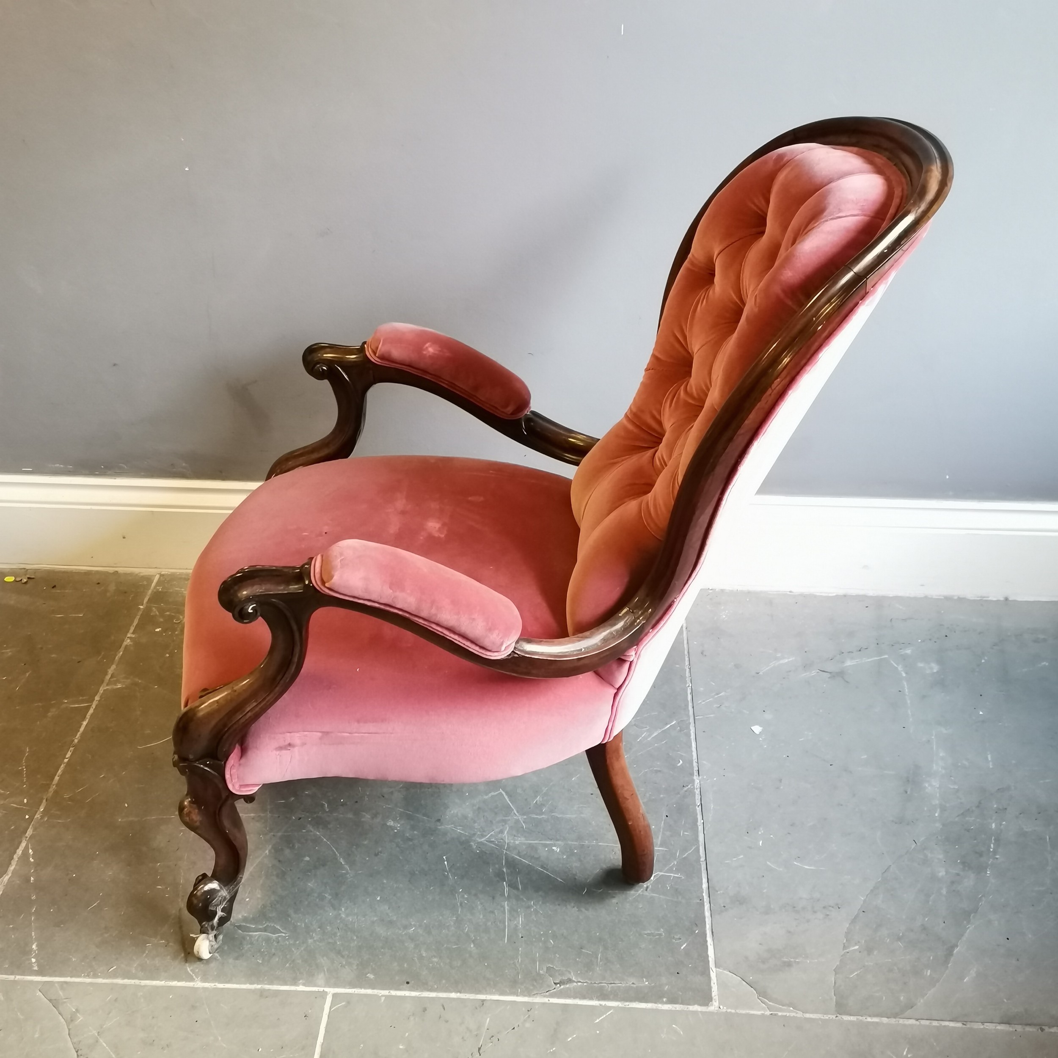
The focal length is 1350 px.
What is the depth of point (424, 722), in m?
1.58
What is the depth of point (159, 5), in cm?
178.6
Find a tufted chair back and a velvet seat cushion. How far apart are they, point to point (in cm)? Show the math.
Tufted chair back: at (720, 346), depth ~ 157.6 cm
Velvet seat cushion: at (383, 662), depth ~ 158.8 cm
Gap in the image plane ~ 54.1 cm
Depth gap = 158.8 - 157.6 = 1.2 cm
Distance = sqrt(gap in the image plane**2 + depth gap**2) = sqrt(54.1**2 + 1.2**2) = 54.1 cm
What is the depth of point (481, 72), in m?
1.81
